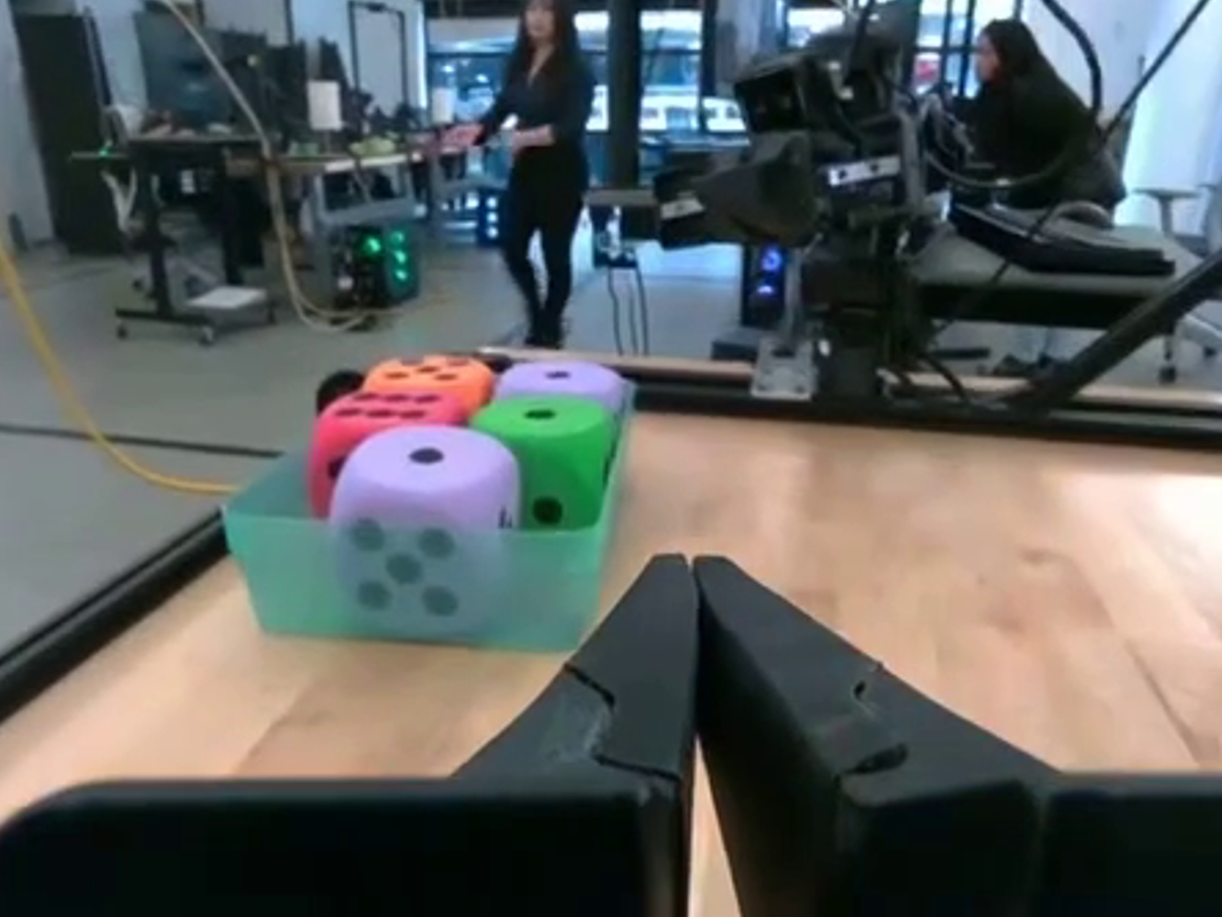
width of the purple die at pixel column 425, row 499 in scene	3.1 inches
nearer to lens (the green die at pixel column 554, row 430 / the purple die at pixel column 425, row 499)	the purple die
the red die at pixel column 364, row 411 compared to the translucent green tray, nearer	the translucent green tray
